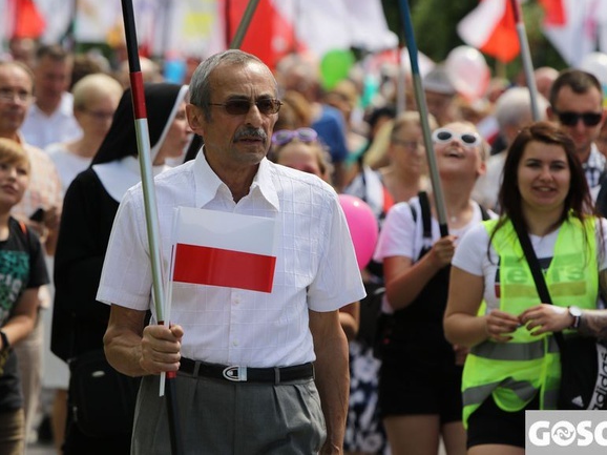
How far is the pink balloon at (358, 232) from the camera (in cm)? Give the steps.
Edge pixels: (342, 194), (364, 268)
Physical size: about 36.9 cm
Size in the image = sqrt((364 - 342)^2 + (268 - 194)^2) = 77 px
Focal length: about 3100 px
Depth = focal length * physical size / size in the image = 3100 * 36.9 / 77 = 1485.6 cm
